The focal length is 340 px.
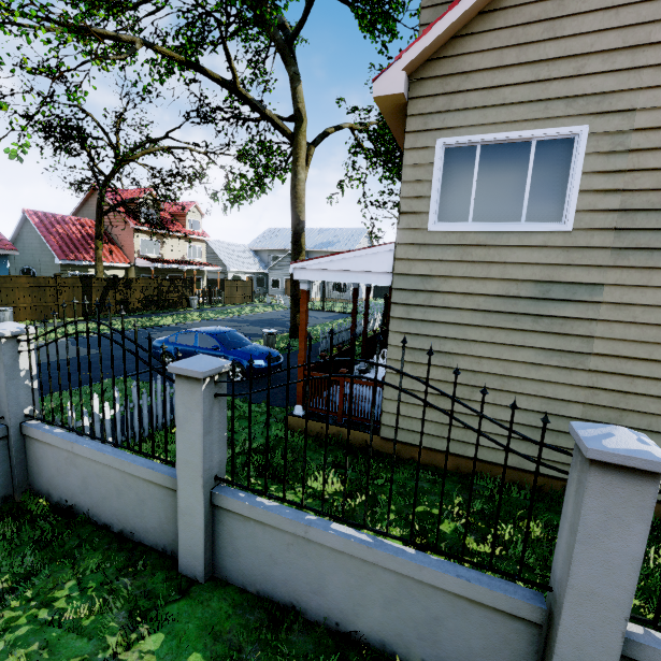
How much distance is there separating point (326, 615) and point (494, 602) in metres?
1.55

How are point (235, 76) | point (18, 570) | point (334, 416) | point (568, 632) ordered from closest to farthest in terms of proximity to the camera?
point (568, 632) < point (18, 570) < point (334, 416) < point (235, 76)

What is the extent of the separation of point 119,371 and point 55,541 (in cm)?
844

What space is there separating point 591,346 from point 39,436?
7.79 metres

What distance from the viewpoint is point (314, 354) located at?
48.7ft

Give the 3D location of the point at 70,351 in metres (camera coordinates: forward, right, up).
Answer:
(13.50, -10.15, -0.84)

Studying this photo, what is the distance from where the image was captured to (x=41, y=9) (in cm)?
1057

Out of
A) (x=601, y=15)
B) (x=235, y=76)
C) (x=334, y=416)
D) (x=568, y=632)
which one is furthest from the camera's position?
(x=235, y=76)

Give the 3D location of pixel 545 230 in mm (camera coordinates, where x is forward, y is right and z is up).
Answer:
(5002, 3136, 1458)

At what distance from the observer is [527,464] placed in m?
5.49

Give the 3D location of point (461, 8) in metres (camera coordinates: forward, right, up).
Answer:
(4.83, 1.84, 4.51)

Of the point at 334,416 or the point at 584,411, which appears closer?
the point at 584,411

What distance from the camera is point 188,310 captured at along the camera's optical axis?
91.4ft

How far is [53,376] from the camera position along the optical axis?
10.6 m

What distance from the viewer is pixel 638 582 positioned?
386cm

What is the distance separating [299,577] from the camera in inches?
128

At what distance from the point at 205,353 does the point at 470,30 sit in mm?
9756

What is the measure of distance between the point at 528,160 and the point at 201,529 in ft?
20.9

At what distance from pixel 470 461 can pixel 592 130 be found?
5226mm

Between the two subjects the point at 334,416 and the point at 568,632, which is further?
the point at 334,416

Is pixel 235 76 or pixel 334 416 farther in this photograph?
pixel 235 76

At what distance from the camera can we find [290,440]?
660cm

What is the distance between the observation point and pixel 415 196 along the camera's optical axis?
5635 mm
